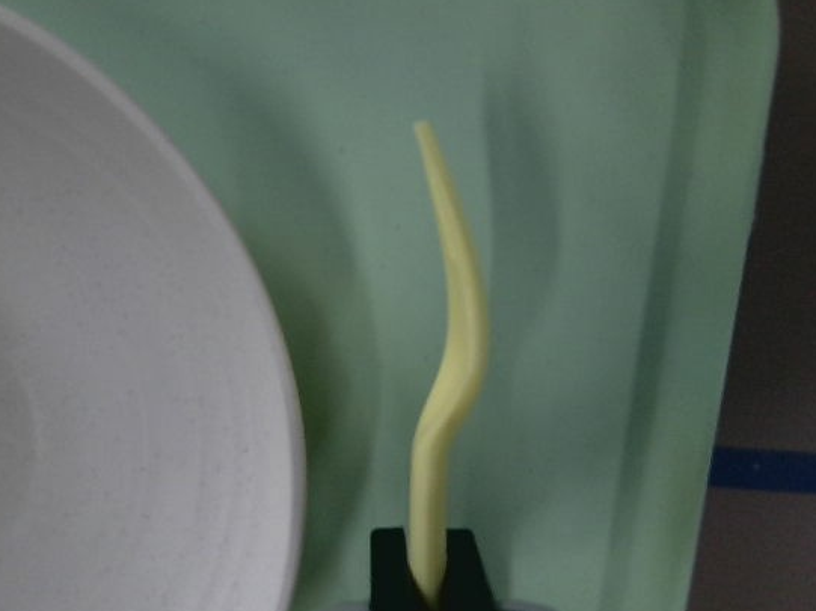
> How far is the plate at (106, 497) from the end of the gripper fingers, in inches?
The fingertips are 3 in from the plate at (106, 497).
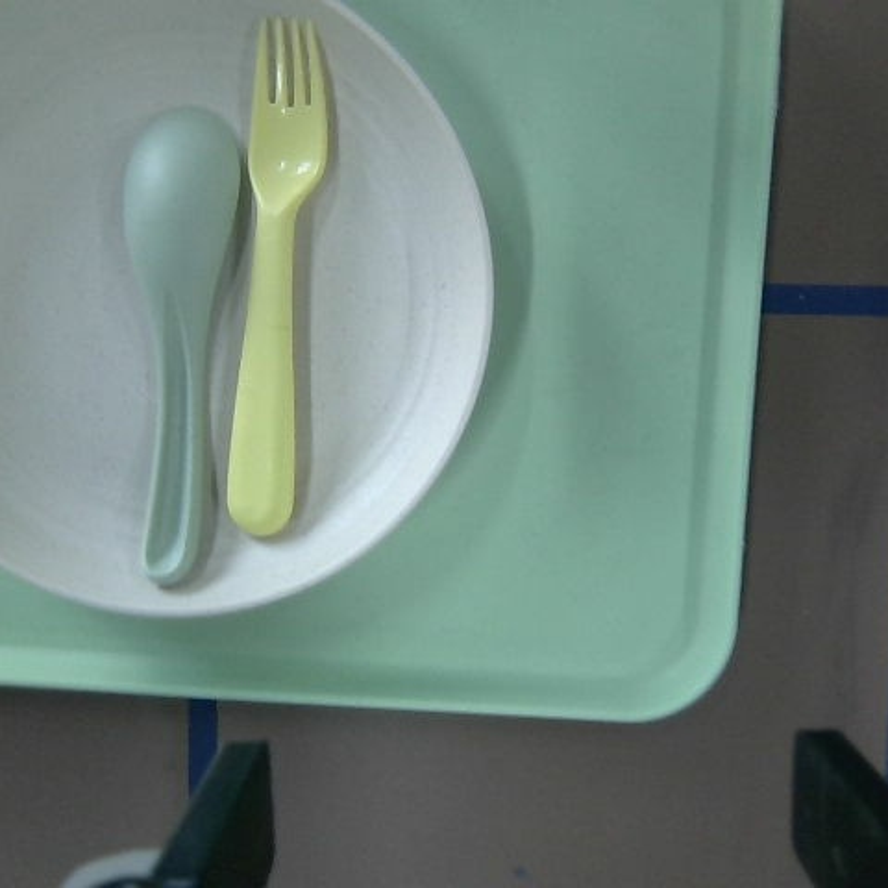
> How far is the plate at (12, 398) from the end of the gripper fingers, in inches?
The fingertips are 9 in from the plate at (12, 398).
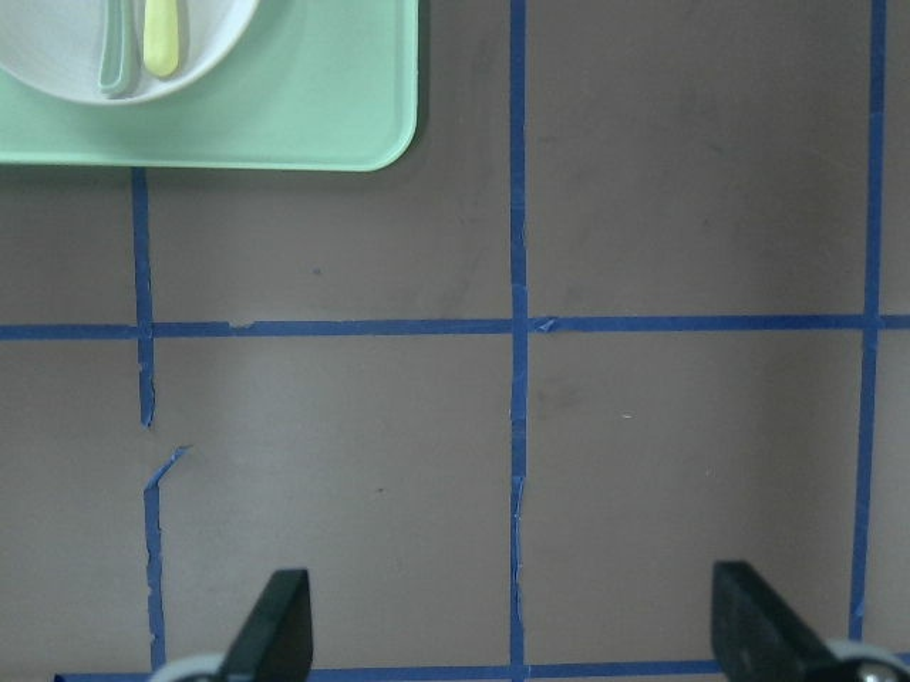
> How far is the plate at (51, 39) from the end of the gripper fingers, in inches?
The fingertips are 17 in from the plate at (51, 39).
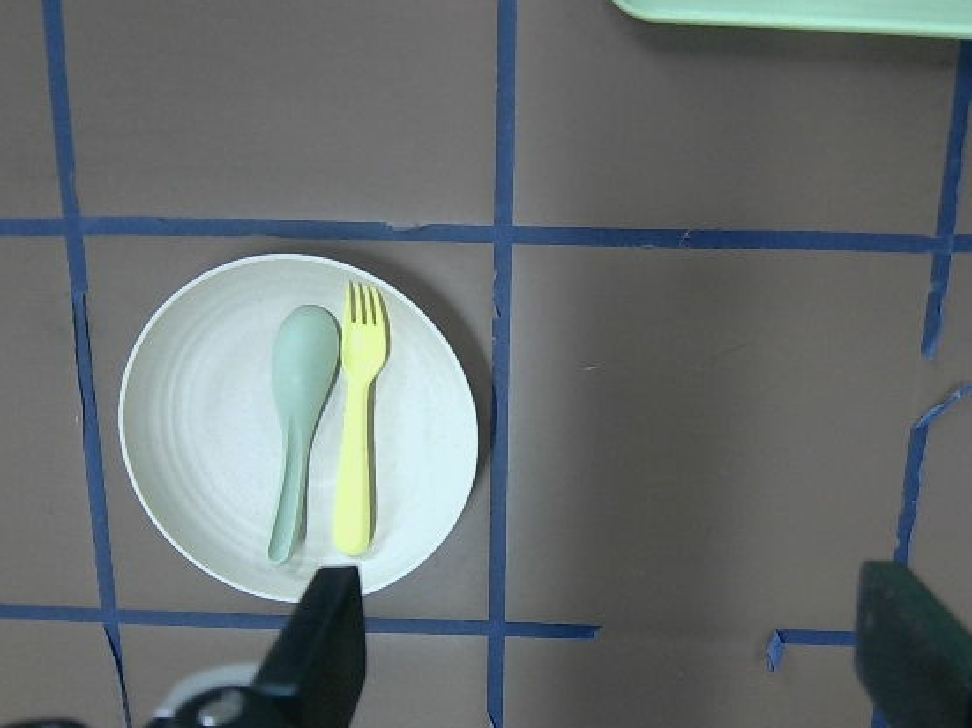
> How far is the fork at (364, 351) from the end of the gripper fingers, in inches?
The fingertips are 13 in from the fork at (364, 351).
